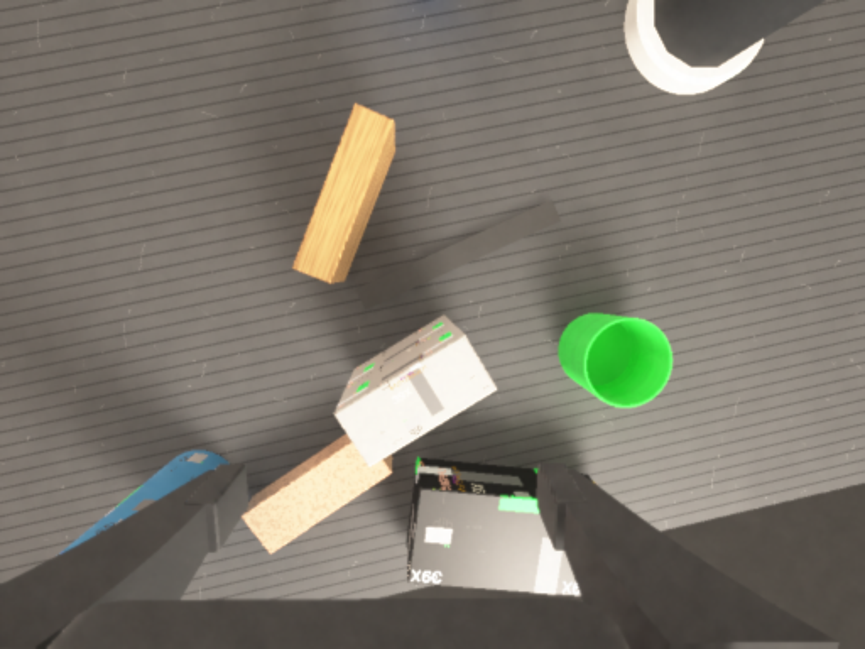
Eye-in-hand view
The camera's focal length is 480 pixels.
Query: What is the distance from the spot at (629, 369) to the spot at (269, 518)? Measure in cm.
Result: Approx. 26.7 centimeters
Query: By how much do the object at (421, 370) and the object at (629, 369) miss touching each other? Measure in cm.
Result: Approx. 6.5 centimeters
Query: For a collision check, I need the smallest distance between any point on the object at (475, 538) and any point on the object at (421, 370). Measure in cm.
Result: Approx. 4.7 centimeters
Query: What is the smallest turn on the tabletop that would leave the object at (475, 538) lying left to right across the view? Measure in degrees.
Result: Approx. 7°
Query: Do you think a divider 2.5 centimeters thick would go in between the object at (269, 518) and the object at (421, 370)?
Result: No
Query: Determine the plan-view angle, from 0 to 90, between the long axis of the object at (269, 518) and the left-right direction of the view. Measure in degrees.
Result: Approx. 34°
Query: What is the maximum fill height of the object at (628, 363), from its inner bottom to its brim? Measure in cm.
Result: Approx. 4.7 centimeters
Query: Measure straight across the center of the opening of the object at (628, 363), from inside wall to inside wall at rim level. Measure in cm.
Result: Approx. 5.4 centimeters
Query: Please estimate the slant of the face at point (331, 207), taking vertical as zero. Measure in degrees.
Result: Approx. 90°
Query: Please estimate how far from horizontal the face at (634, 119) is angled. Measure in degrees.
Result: Approx. 0°
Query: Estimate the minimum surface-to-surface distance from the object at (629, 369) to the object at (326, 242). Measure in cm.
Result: Approx. 15.6 centimeters
